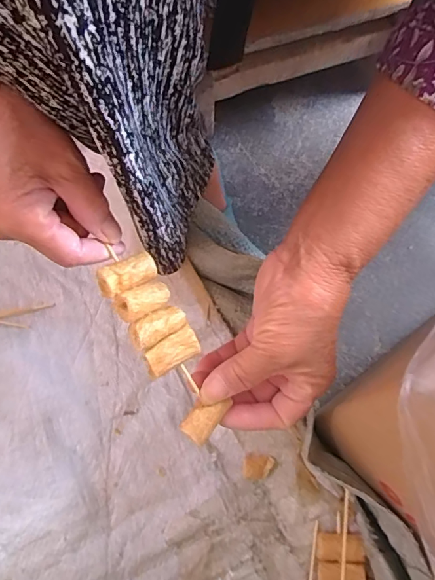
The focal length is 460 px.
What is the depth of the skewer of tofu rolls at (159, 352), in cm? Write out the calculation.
Edge pixels: (106, 244), (214, 429)
Physical size ≈ 14.1 cm
Apparent size = sqrt((214 - 106)^2 + (429 - 244)^2) = 214 px
Depth = focal length * physical size / apparent size = 460 * 14.1 / 214 = 30.3 cm
